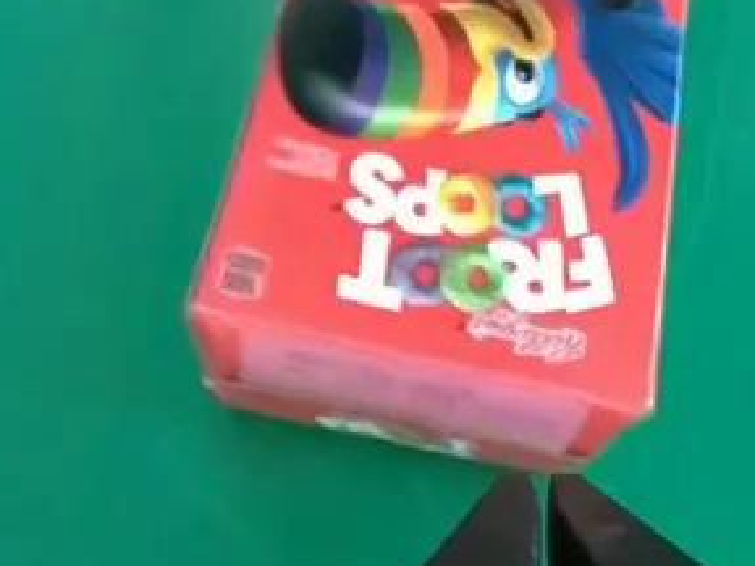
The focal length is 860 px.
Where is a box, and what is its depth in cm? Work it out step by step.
Position in the image: (425, 305)
Edges: (235, 161), (668, 197)
Span in the image = sqrt((668 - 235)^2 + (197 - 161)^2) = 434 px
True span: about 7.2 cm
Depth = focal length * true span / span in the image = 860 * 7.2 / 434 = 14.3 cm
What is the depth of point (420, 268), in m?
0.134
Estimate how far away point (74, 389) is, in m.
0.157
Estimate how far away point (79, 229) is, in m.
0.167
